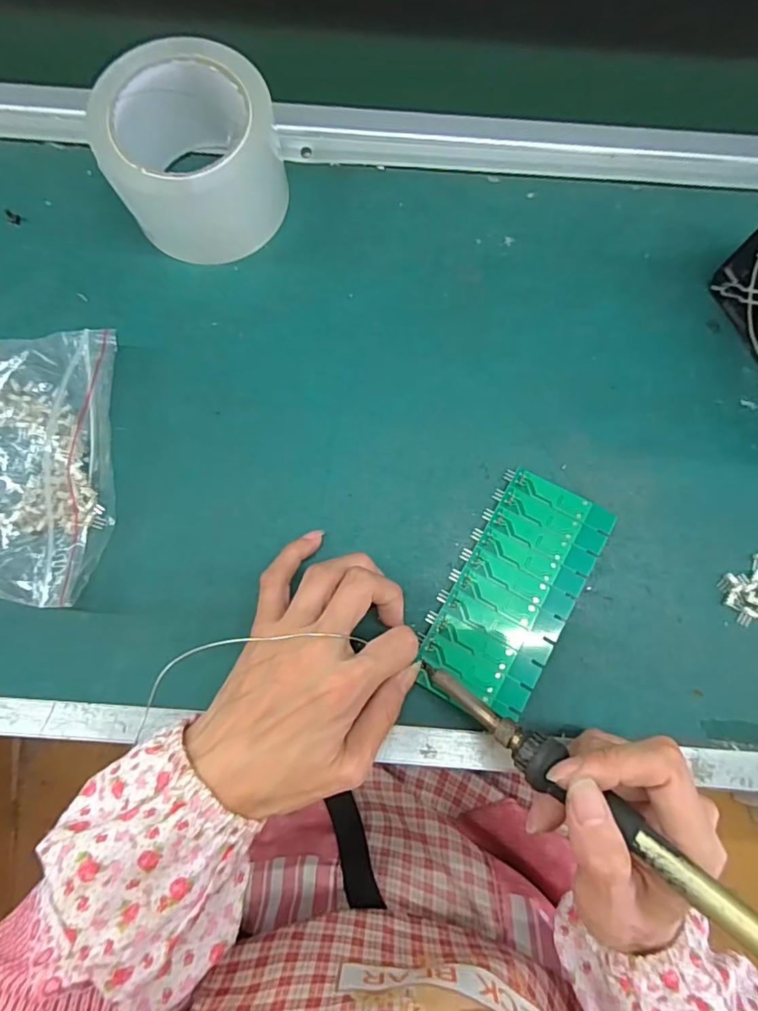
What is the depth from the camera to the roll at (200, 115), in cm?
31.7
